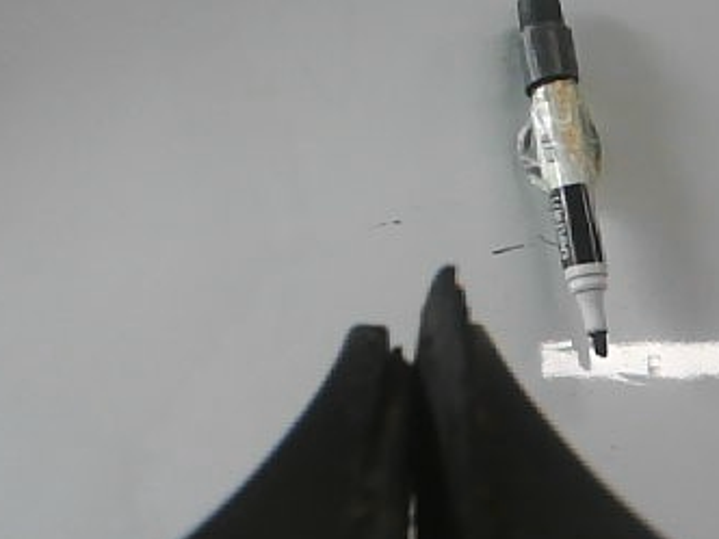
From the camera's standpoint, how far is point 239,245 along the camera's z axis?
391mm

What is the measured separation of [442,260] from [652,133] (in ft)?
0.299

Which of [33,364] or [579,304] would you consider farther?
[33,364]

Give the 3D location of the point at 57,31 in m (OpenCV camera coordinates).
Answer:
(-0.115, -0.091, 0.409)

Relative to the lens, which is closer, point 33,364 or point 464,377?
point 464,377

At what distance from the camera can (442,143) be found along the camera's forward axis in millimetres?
392

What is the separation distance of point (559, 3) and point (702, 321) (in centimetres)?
12.5

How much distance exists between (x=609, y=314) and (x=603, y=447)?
4.5cm

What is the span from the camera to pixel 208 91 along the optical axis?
0.401m

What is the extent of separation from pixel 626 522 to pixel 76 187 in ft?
1.139

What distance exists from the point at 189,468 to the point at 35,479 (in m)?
0.052

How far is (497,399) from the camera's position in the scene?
0.315ft

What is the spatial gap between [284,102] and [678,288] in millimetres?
159

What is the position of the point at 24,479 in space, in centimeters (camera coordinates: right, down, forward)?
(-11.3, 7.0, 38.3)

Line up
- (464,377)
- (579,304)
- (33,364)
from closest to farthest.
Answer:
1. (464,377)
2. (579,304)
3. (33,364)

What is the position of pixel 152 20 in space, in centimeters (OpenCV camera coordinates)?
(-7.9, -9.5, 40.8)

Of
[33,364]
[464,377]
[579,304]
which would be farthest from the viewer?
[33,364]

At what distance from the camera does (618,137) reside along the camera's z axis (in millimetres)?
387

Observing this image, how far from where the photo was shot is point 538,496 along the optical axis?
80 millimetres

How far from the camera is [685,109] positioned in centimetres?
38.6

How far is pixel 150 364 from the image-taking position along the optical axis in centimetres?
38.6

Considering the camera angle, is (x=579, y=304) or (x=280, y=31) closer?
(x=579, y=304)

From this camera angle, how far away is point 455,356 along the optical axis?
4.15 inches
